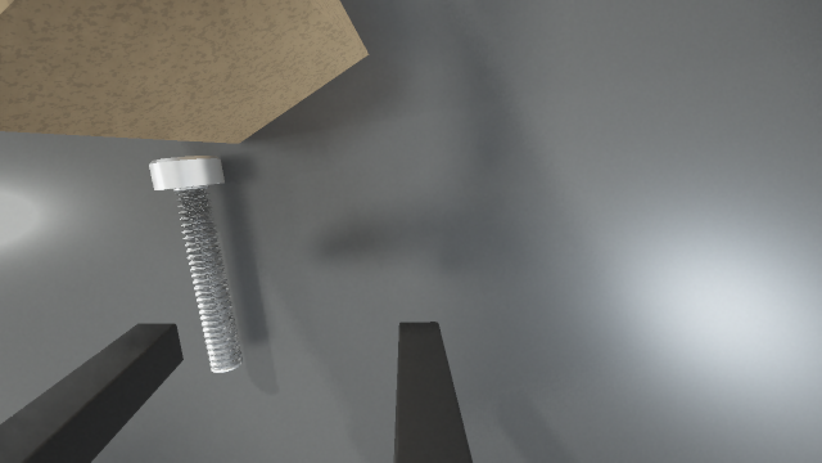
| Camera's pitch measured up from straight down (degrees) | 15 deg |
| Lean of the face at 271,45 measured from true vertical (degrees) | 0 deg |
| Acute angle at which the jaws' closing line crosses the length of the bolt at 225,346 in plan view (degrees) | 84 deg |
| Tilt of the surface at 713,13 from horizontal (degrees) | 0 deg |
